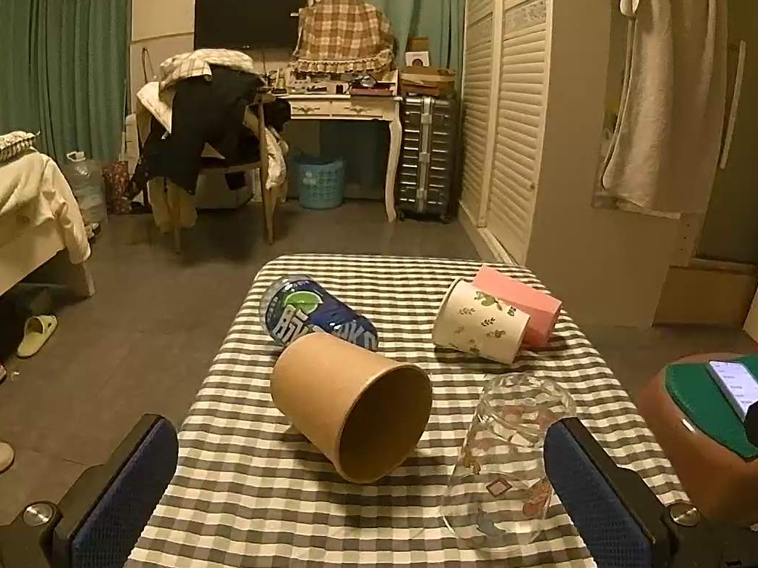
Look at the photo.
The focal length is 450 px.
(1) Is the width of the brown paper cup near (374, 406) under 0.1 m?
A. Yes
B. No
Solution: A
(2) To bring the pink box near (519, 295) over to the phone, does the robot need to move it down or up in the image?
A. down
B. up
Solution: A
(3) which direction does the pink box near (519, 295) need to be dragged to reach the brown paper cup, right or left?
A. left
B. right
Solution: A
